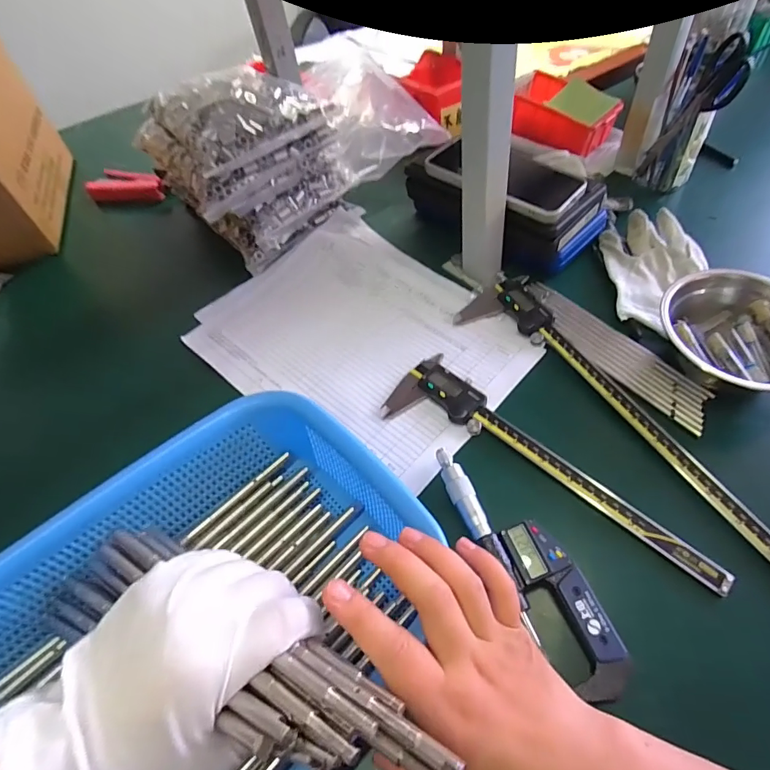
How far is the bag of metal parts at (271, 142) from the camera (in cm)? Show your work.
Edges: (182, 202), (377, 63)
Physical span across the view ~ 29.7 cm
Span in pixels = sqrt((377 - 182)**2 + (202 - 63)**2) = 239 px
Focal length ~ 450 px
Depth = focal length * physical span / span in pixels = 450 * 29.7 / 239 = 55.9 cm
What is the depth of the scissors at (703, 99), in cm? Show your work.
Edges: (750, 37), (646, 187)
Physical span across the view ~ 20.3 cm
Span in pixels = sqrt((750 - 646)**2 + (187 - 37)**2) = 183 px
Depth = focal length * physical span / span in pixels = 450 * 20.3 / 183 = 49.9 cm
